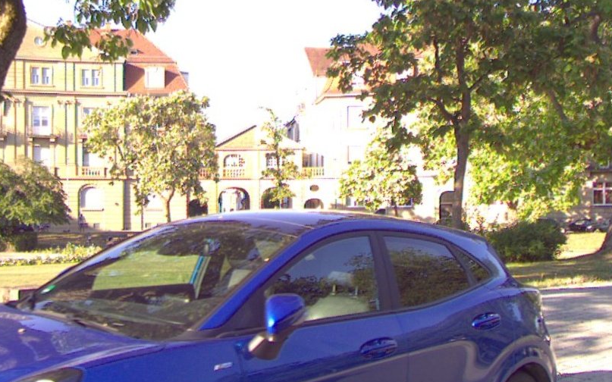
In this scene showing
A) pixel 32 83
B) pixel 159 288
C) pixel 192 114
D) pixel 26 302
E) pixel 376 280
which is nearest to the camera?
pixel 26 302

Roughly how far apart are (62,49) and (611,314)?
351 inches

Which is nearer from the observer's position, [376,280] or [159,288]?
[376,280]

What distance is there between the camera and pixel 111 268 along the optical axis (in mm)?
3681

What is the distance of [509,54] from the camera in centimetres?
1701

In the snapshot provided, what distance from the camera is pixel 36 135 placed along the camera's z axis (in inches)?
2934

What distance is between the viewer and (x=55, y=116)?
2966 inches

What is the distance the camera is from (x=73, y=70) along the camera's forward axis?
7624 centimetres

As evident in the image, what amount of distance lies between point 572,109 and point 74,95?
2307 inches

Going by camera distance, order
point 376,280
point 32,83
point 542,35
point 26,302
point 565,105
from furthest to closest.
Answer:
point 32,83 → point 565,105 → point 542,35 → point 376,280 → point 26,302

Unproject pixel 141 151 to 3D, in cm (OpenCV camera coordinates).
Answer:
(-1318, -310, 5873)

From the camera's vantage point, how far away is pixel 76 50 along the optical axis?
1121 cm

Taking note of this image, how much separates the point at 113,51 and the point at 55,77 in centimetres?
6895

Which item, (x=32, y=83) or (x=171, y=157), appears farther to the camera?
(x=32, y=83)

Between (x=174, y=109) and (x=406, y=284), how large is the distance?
57.6 meters

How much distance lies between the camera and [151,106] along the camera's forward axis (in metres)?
58.5

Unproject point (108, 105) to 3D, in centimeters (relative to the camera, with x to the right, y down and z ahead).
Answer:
(-1671, -700, 6199)

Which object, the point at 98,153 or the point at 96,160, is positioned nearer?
the point at 98,153

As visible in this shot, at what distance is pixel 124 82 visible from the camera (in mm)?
78174

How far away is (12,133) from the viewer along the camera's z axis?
73397 millimetres

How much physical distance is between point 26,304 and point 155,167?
2168 inches

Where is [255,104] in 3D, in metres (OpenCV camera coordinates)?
(-4.41, -6.93, 63.44)

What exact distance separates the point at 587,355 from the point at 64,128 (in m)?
73.1
